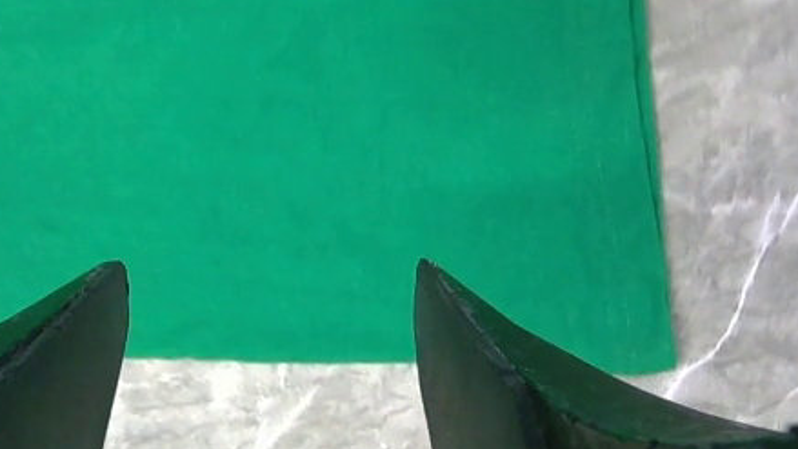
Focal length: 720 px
[request] Give the distance from the end effector fingertips to the green cloth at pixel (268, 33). (Unit: cm) Digits only.
[reply] 14.1
